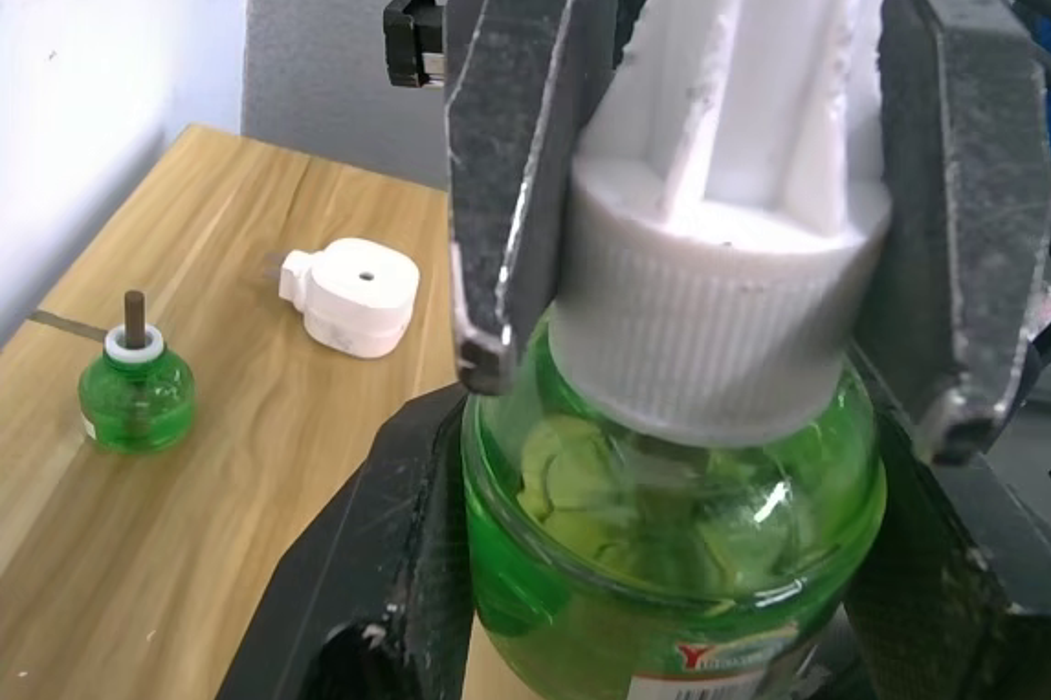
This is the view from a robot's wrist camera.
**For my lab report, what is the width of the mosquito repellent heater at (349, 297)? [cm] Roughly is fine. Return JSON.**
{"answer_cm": 8}

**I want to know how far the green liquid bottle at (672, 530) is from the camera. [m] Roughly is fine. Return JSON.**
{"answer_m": 0.06}

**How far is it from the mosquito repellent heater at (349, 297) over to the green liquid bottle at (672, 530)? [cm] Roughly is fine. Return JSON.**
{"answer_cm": 34}

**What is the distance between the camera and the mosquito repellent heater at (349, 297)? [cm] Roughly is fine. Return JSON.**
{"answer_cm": 38}

